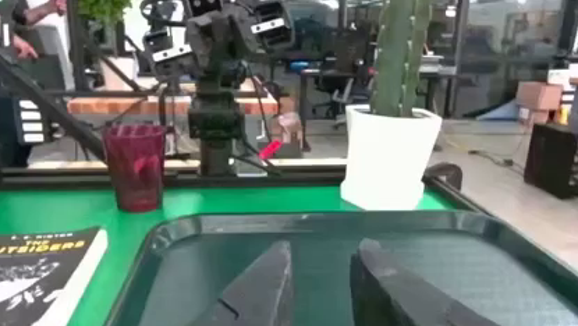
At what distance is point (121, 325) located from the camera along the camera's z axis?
1.206 feet

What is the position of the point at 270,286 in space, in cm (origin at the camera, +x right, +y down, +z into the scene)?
(-0.3, 2.2, 8.0)

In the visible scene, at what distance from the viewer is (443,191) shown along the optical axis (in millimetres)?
733

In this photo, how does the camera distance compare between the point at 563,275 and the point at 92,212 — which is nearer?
the point at 563,275

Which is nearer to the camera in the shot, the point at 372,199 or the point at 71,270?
the point at 71,270

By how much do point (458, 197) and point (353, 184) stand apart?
0.543 ft

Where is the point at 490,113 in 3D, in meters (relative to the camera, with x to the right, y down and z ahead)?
(2.253, -0.548, 5.098)

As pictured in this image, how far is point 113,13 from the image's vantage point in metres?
2.072

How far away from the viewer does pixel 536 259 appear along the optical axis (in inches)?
20.43

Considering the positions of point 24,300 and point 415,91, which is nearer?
point 24,300

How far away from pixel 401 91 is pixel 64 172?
0.568m

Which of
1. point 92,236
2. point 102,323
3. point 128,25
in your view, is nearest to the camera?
point 102,323

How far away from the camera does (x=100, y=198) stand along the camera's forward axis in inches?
27.63

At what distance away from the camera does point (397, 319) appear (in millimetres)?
70

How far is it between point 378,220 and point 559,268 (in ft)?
0.711

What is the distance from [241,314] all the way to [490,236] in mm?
595

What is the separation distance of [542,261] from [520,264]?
0.081ft

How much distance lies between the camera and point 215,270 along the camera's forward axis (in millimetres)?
491

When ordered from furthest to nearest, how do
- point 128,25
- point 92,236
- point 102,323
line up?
point 128,25
point 92,236
point 102,323

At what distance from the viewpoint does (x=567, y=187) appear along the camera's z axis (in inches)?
135.72

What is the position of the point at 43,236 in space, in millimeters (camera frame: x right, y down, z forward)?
(-295, 88, 536)

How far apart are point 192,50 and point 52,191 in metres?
0.370

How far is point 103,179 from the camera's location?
77.4 cm
